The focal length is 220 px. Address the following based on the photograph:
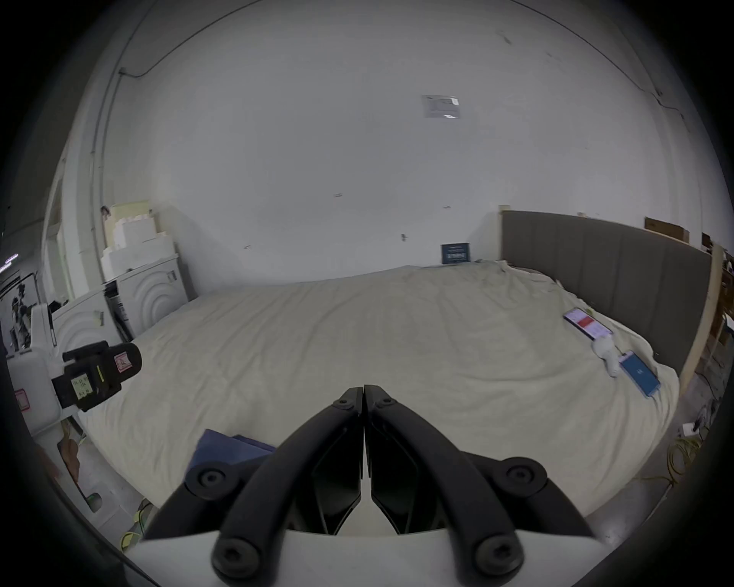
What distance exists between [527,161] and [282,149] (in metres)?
1.53

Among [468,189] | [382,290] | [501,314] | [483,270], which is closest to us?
[501,314]

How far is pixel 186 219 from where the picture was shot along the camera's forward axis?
1.18 metres

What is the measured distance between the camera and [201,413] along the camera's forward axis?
341 mm

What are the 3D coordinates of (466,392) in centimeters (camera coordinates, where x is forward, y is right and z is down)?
(36.3, 19.0, 18.8)

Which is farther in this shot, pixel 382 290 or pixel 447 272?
pixel 447 272

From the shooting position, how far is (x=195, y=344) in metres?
0.62

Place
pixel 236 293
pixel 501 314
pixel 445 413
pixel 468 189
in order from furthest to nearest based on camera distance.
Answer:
1. pixel 236 293
2. pixel 468 189
3. pixel 501 314
4. pixel 445 413

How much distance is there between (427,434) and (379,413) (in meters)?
0.02

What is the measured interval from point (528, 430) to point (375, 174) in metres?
1.24

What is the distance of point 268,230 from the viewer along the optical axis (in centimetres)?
120.9

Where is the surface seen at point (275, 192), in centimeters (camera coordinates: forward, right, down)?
(112.8, -54.7, -60.7)

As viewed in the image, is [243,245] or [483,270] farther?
[243,245]

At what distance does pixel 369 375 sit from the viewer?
0.45 m

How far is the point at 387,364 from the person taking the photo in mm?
476

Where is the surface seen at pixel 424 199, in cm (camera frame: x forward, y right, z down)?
(112.3, 32.0, -53.3)

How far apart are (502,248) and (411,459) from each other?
4.294 feet

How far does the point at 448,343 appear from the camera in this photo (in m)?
0.51

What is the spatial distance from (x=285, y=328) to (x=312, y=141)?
3.417 feet

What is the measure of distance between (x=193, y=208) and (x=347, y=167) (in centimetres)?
114.0

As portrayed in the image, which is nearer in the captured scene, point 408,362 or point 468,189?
point 408,362

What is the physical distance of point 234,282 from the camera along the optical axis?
1.33 m

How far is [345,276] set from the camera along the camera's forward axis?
1.29 meters
